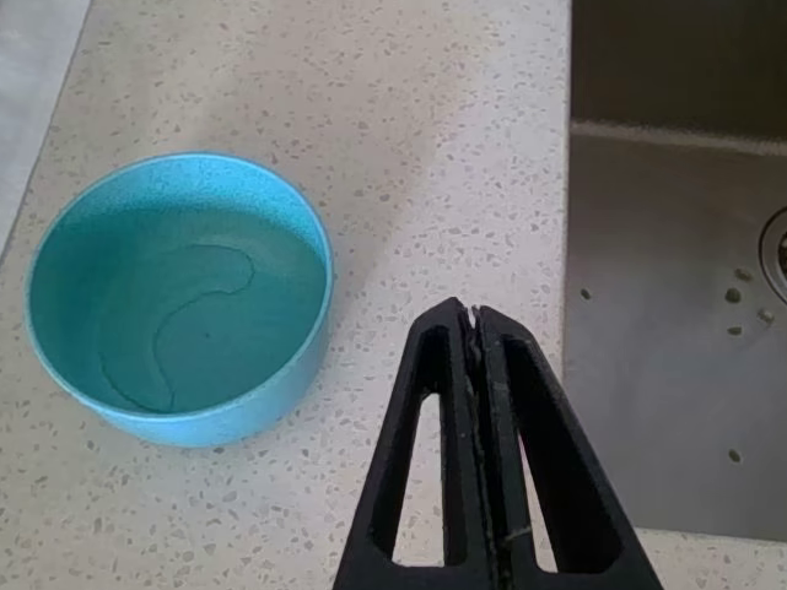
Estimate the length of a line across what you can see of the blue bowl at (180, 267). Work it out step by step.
Physical span ≈ 11.3 cm
Endpoints: (167, 446), (189, 153)
Span in pixels = √((189 - 167)² + (446 - 153)²) = 294 px
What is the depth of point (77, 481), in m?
0.316
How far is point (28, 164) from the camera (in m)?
0.380
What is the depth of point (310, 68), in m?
0.410
